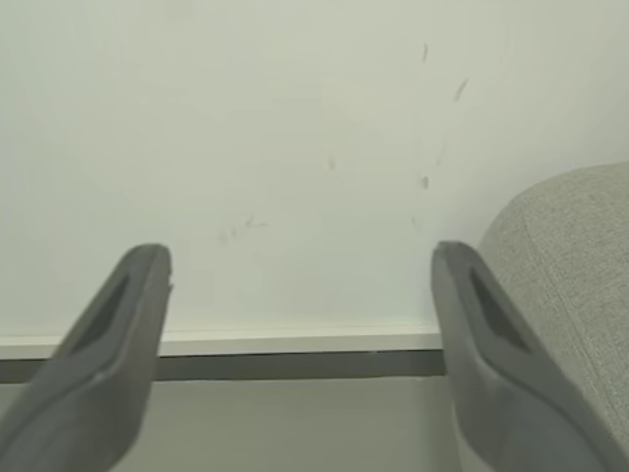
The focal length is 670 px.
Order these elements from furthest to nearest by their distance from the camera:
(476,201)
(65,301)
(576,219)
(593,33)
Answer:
(65,301) > (476,201) > (593,33) > (576,219)

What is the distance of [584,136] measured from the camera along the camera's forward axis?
0.611 meters

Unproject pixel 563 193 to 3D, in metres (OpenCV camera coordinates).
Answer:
(0.172, -0.030, 0.457)

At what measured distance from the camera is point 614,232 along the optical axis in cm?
39.9

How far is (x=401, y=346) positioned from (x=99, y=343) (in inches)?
26.18

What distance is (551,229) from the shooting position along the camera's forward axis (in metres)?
0.432

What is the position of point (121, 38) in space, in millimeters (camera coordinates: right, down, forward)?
(-171, -177, 600)

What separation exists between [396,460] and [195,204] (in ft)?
1.087

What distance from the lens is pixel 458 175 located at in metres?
0.640

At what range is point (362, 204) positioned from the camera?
0.664 meters

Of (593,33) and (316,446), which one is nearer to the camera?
(593,33)

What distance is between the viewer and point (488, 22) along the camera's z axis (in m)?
0.568

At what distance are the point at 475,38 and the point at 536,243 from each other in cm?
22.6

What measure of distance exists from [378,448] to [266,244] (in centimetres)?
24.3

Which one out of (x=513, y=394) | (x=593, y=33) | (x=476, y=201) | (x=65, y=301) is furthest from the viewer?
(x=65, y=301)

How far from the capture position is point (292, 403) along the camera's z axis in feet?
2.479

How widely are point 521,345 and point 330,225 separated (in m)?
0.591

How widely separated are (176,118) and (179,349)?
0.900 ft

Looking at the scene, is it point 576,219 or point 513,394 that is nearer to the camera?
point 513,394

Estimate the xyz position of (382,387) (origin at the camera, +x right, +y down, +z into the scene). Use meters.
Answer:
(0.080, 0.172, 0.761)

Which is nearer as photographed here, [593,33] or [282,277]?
[593,33]

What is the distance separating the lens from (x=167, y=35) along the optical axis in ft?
1.953

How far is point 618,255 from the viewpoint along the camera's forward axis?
0.380 metres
